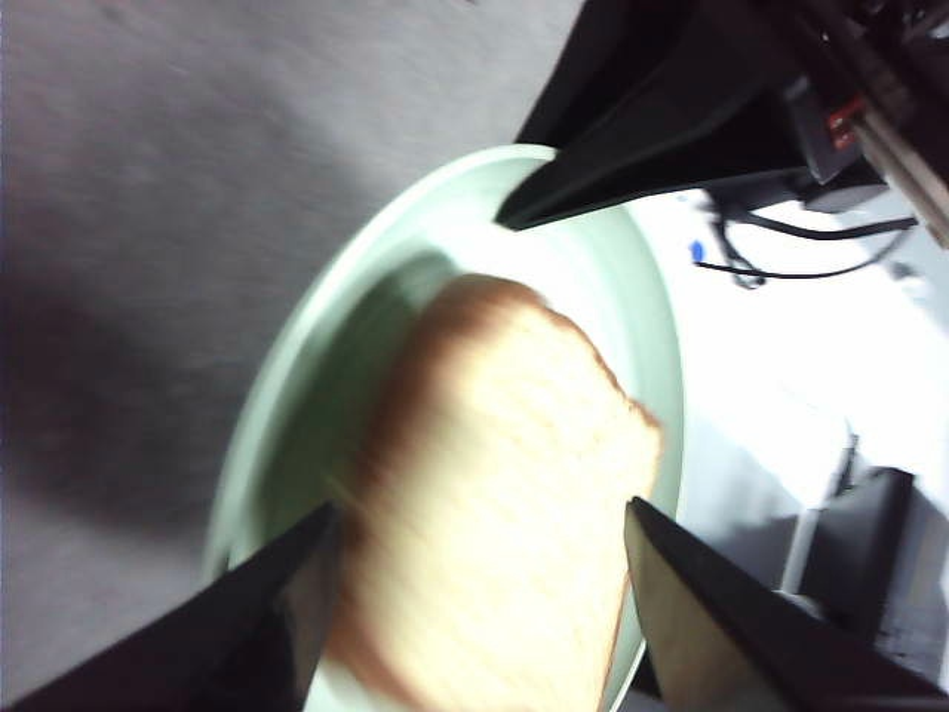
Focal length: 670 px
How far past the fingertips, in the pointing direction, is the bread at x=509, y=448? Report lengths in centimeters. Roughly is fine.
3 cm
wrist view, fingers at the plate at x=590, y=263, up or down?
up
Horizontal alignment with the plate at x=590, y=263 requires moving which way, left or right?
right
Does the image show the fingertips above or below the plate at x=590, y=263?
below
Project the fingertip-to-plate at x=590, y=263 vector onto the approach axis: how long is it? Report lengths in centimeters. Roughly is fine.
11 cm
